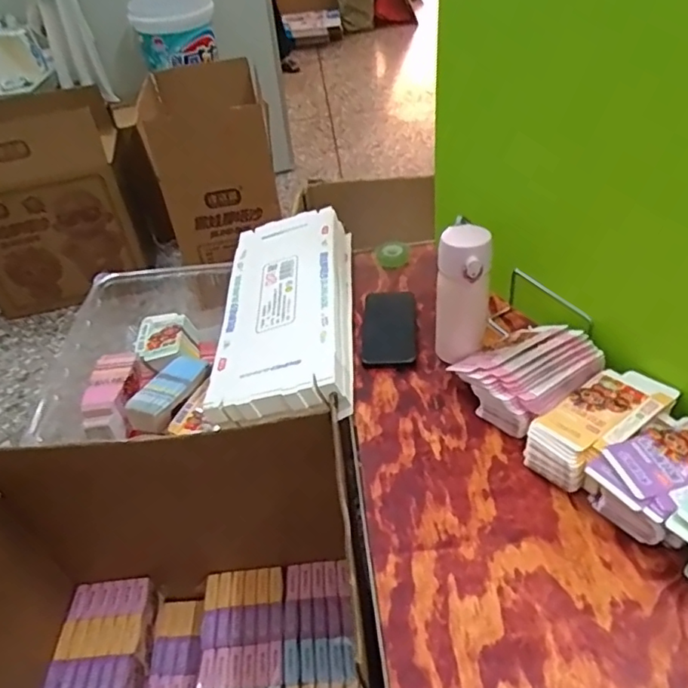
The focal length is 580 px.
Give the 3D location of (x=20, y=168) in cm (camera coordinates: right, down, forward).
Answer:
(-113.8, -61.7, 205.0)

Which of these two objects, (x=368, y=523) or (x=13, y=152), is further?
(x=13, y=152)

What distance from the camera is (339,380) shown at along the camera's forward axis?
75.1 cm

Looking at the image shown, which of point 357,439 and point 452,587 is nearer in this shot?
point 452,587

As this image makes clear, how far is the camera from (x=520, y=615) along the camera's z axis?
0.55 metres

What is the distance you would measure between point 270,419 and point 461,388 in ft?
0.84

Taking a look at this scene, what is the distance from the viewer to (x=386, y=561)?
0.61 metres

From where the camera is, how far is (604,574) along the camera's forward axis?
1.890 ft

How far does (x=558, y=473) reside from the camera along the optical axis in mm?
643

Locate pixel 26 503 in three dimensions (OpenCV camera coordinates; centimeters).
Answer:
(-49.7, 25.0, 91.2)

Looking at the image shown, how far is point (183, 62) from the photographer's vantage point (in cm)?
190.6

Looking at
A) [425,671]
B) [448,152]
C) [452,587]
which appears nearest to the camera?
[425,671]

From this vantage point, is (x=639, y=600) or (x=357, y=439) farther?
(x=357, y=439)

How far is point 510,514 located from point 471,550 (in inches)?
2.44

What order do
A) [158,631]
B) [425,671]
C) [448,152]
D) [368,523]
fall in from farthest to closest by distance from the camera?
[158,631], [448,152], [368,523], [425,671]

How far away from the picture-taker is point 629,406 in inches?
25.90

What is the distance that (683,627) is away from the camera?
0.53 metres

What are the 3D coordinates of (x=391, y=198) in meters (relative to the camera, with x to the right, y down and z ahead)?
(0.113, -0.350, 1.395)

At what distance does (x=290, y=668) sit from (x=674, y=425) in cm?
67.7

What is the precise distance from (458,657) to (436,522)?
139 mm

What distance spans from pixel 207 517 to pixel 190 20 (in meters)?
1.63

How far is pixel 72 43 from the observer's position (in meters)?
1.66

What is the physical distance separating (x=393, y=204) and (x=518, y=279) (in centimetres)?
59.2
